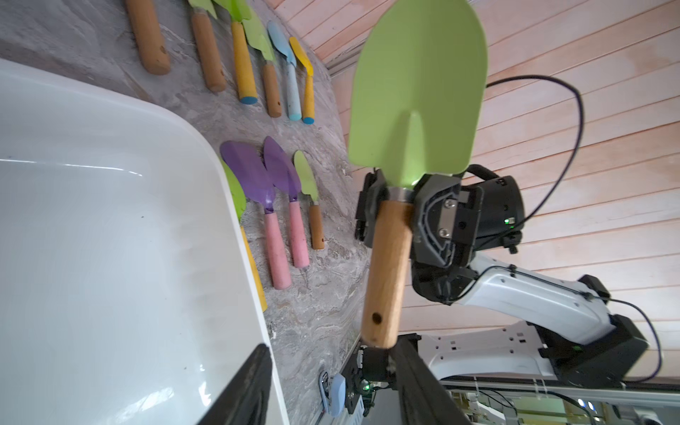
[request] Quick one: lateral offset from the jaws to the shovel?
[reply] Right: 5 cm.
